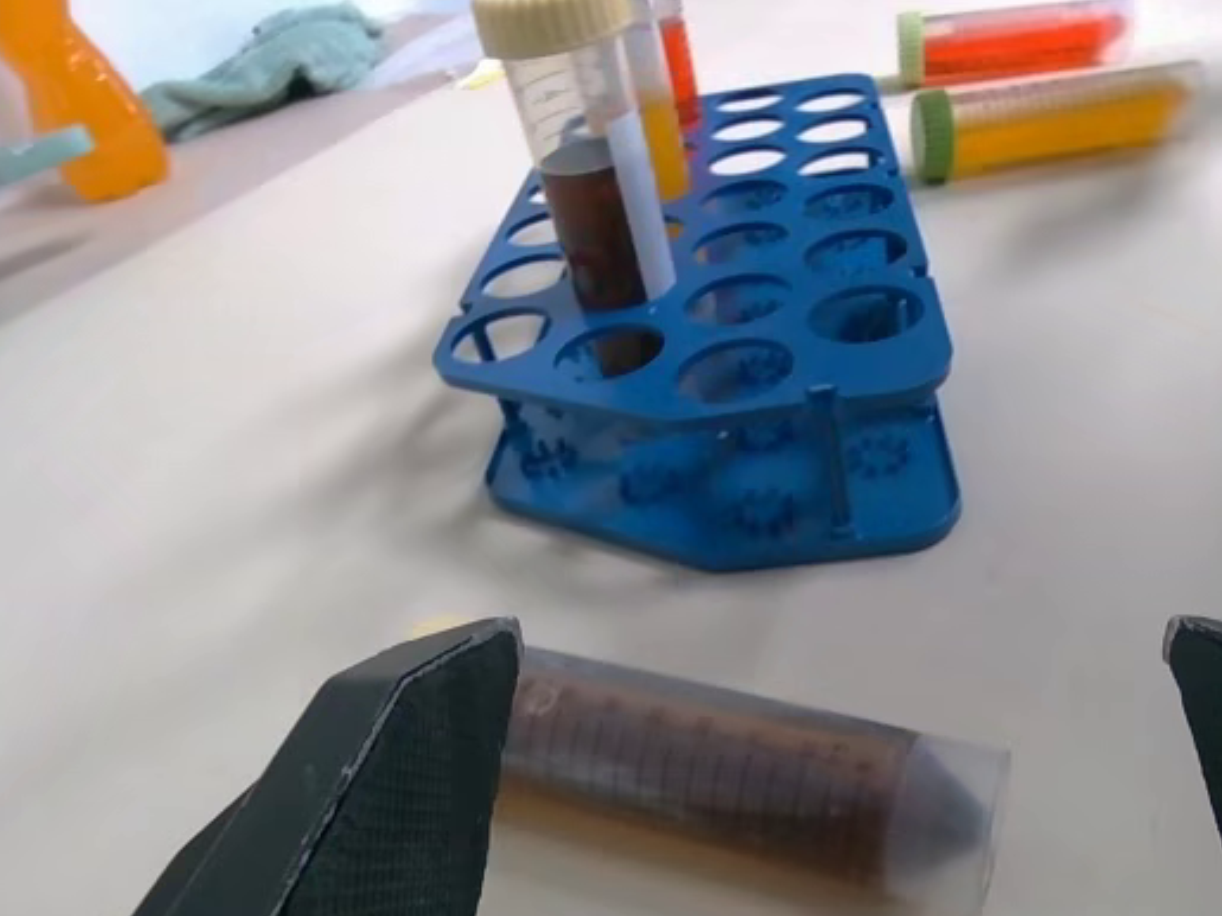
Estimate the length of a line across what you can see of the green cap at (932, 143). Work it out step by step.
Physical size ≈ 3.5 cm
Edge pixels: (932, 91), (932, 183)
Size in pixels = 183 - 91 = 92 px
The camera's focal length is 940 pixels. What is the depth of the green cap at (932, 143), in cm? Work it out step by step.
Distance from the camera = focal length × physical size / size in pixels = 940 × 3.5 / 92 = 35.8 cm
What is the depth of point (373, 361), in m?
0.345
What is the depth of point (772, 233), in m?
0.272
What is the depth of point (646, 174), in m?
0.234
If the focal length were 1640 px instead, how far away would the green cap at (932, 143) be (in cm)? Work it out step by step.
Distance from the camera = focal length × physical size / size in pixels = 1640 × 3.5 / 92 = 62.4 cm
